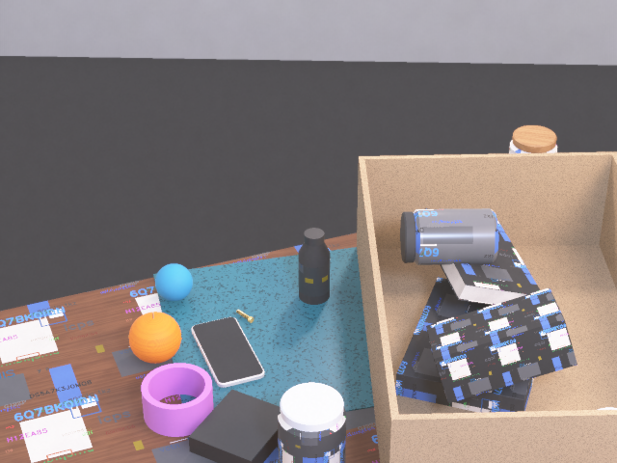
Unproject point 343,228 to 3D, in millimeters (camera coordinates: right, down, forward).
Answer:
(102, -10, 3683)

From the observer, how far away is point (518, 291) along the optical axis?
5.829 feet

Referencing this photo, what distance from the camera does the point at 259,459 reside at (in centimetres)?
162.5

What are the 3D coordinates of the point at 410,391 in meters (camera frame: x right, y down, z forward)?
(0.139, 0.218, 1.735)

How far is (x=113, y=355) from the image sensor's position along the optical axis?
182.6 cm

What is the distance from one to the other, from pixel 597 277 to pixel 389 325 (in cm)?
35.0

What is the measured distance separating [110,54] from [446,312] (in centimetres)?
302.4

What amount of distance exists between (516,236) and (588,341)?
0.258 m

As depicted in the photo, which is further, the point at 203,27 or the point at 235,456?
the point at 203,27

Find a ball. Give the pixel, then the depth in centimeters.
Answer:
[174,282], 189.4 centimeters

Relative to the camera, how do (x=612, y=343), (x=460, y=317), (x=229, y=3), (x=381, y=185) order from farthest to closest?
(x=229, y=3) > (x=381, y=185) > (x=612, y=343) > (x=460, y=317)

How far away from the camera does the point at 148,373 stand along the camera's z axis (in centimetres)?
171.4

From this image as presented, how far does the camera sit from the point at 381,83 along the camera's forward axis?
175.08 inches

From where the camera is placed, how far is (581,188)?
1.992 metres

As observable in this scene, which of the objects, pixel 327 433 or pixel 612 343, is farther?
pixel 612 343

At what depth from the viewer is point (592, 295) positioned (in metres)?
1.937

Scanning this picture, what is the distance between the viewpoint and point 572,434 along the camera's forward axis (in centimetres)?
148.0

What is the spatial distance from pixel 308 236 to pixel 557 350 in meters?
0.429

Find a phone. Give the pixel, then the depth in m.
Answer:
[228, 352], 1.814 m
